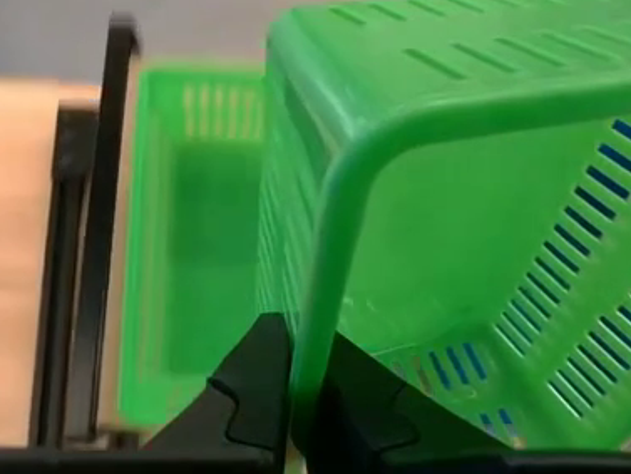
| distance between the spot at column 235, row 97 and the shelved green basket at column 198, row 260 | 3 in. |
| closer to camera (the spot at column 39, row 46 vs the shelved green basket at column 198, row 260) | The shelved green basket at column 198, row 260. |
| measured distance the spot at column 39, row 46 to the spot at column 558, row 113 | 57 in. |
